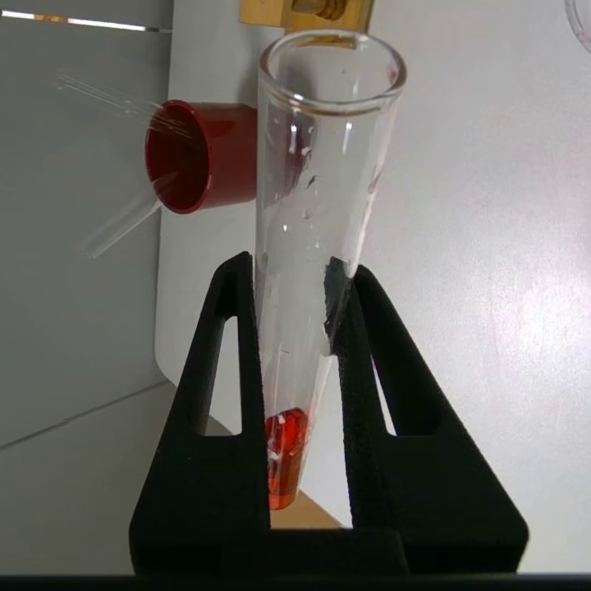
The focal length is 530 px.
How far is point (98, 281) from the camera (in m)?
0.565
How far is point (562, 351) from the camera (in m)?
0.311
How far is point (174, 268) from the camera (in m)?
0.583
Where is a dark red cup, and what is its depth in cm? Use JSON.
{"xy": [190, 169], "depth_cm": 42.7}
